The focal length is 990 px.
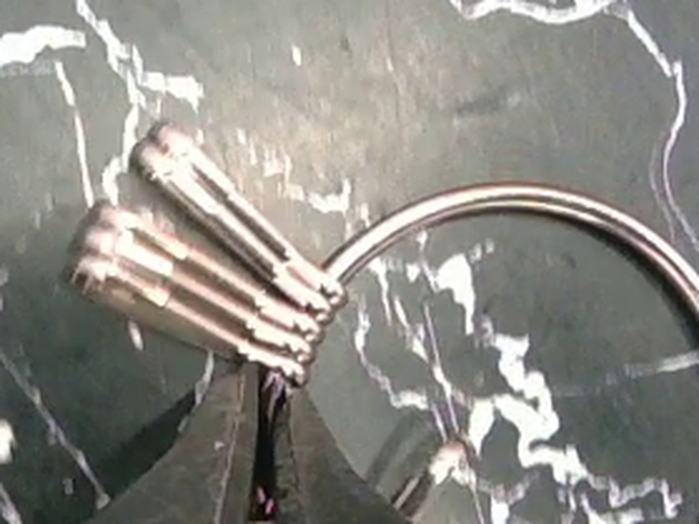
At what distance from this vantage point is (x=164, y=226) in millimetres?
148

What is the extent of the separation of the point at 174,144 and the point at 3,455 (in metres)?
0.053

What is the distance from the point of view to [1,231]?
143 millimetres

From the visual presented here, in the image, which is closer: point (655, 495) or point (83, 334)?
point (83, 334)

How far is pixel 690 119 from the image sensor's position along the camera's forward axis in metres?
0.170

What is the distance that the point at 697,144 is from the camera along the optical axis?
17.0 centimetres

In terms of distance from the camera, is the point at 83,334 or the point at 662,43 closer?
the point at 83,334

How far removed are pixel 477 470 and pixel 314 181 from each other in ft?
0.173

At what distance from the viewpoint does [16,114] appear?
144 millimetres

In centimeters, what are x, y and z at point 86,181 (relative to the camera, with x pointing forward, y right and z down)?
(14.6, -4.0, -1.2)

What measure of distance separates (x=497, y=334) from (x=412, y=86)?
42 mm

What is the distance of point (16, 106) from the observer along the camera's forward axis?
0.473 feet

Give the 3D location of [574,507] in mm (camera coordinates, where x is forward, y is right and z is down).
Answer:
(162, 37, 40)

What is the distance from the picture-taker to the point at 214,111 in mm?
151

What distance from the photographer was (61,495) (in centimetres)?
14.3

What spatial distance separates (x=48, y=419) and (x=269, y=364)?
0.111 ft

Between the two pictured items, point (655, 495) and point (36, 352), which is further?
point (655, 495)

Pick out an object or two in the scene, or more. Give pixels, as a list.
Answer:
- keyring (534, 194)
